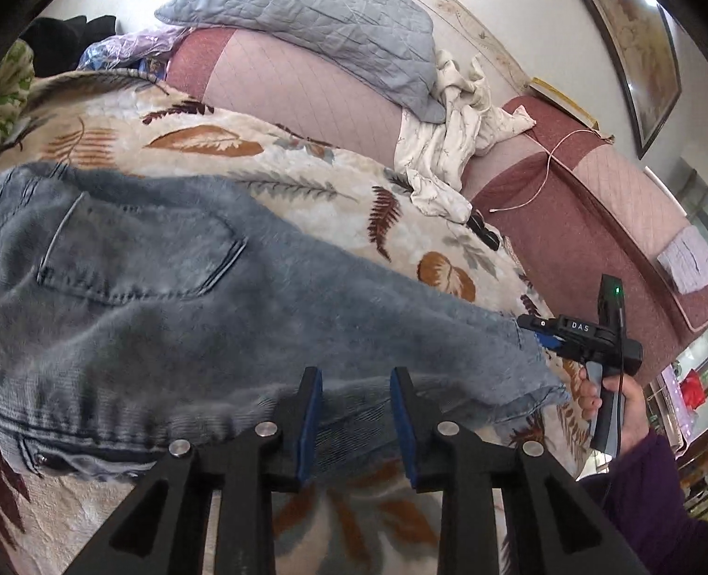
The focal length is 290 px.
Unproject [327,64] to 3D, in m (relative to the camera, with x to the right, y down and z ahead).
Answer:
(-0.052, -0.448, 0.442)

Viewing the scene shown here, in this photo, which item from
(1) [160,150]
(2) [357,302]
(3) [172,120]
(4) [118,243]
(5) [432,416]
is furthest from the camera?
(3) [172,120]

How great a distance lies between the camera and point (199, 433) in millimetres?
106

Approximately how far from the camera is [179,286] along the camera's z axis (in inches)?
5.83

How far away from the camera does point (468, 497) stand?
0.159ft

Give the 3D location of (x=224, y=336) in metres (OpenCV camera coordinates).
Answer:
(-0.074, 0.027, 0.151)

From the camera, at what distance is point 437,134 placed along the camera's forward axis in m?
0.589

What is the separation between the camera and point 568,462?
26.3cm

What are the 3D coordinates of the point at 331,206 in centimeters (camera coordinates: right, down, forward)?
(-2.9, -10.4, 35.9)

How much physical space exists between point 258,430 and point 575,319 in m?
0.335

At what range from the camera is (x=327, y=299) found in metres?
0.208

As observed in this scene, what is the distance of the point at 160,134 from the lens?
0.273 meters

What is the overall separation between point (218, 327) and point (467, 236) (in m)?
0.580

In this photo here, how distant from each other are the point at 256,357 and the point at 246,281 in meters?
0.052

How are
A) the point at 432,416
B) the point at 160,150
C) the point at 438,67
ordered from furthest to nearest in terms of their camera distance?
the point at 438,67, the point at 160,150, the point at 432,416

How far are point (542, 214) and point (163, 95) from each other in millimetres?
984

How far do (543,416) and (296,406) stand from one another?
37.1 cm

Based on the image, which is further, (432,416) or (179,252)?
(179,252)

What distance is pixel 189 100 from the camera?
348 millimetres

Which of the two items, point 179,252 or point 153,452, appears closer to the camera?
point 153,452

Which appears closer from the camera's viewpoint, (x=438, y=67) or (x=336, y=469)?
(x=336, y=469)

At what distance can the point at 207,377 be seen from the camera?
131 mm

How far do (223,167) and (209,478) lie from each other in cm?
32.4
